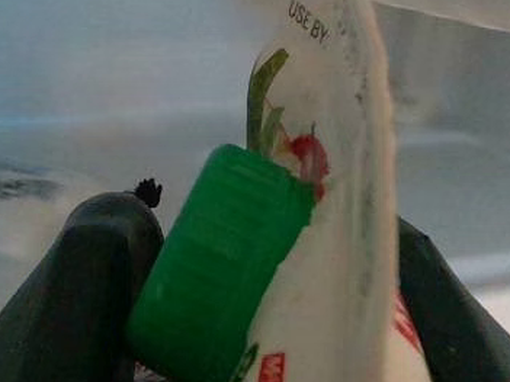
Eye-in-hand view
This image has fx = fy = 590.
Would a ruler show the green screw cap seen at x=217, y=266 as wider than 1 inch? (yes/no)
No
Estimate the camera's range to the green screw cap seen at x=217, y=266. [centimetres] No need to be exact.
7 centimetres
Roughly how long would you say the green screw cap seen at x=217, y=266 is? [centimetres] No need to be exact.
3 centimetres
